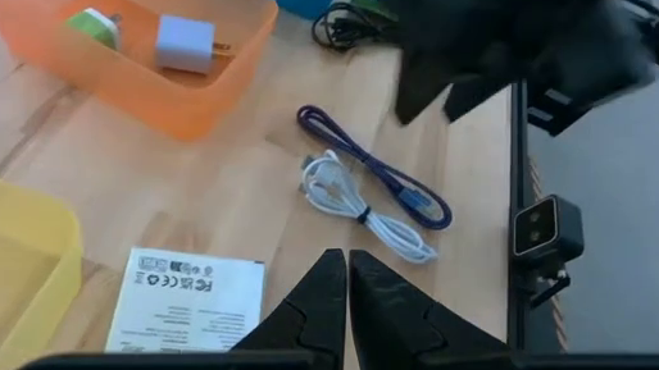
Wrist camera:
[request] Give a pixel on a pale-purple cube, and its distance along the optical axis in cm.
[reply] (x=183, y=44), 33 cm
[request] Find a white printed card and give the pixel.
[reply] (x=185, y=300)
